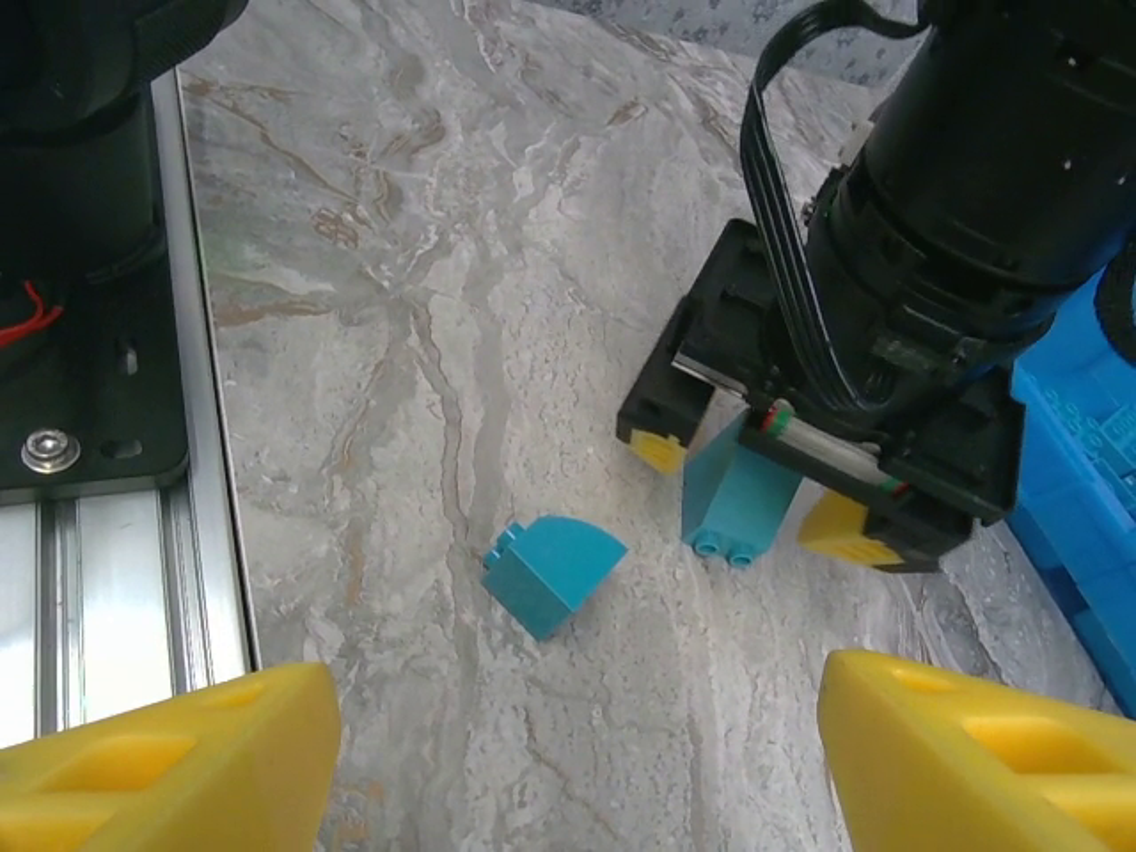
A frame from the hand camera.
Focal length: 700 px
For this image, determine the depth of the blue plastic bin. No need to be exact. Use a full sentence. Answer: From the viewpoint of this photo, the blue plastic bin is 33 cm away.
